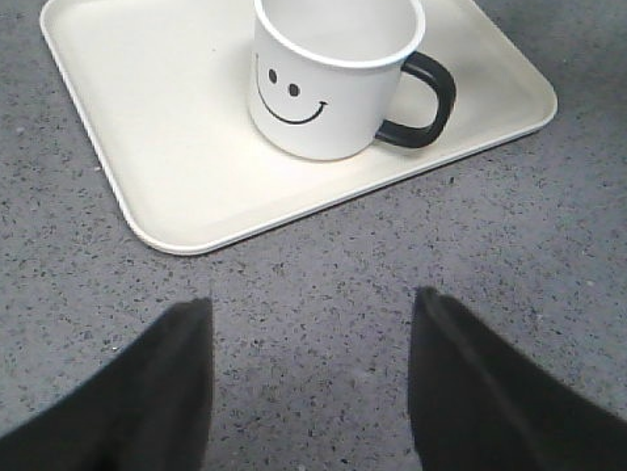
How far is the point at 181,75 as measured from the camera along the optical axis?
412 millimetres

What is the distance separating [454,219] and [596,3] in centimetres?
28.2

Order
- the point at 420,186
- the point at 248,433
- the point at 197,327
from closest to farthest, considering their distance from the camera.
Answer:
the point at 197,327
the point at 248,433
the point at 420,186

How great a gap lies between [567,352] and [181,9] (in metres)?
0.332

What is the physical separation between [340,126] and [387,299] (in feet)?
0.326

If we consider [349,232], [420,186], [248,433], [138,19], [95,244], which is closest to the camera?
[248,433]

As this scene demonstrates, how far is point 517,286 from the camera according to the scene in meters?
0.372

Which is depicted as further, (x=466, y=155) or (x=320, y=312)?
(x=466, y=155)

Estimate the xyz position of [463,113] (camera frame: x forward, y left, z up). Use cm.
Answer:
(43.4, -10.2, 8.3)

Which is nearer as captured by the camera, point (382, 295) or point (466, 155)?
point (382, 295)

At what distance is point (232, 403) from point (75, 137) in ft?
0.599

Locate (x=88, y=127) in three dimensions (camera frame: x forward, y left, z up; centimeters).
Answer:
(36.3, 12.8, 6.1)

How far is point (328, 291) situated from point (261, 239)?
4.8cm

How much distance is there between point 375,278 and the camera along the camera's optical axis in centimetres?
35.9

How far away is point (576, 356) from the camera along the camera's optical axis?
35.6 cm

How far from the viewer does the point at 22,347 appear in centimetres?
30.9

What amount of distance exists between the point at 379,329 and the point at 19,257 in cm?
18.9

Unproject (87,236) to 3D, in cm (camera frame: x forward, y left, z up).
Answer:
(34.4, 12.0, 0.0)

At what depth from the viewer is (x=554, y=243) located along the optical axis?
39.3 cm

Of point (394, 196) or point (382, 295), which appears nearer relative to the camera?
point (382, 295)

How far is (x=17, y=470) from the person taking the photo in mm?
68

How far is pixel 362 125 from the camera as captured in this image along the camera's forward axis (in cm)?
36.5

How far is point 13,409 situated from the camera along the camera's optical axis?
295 millimetres
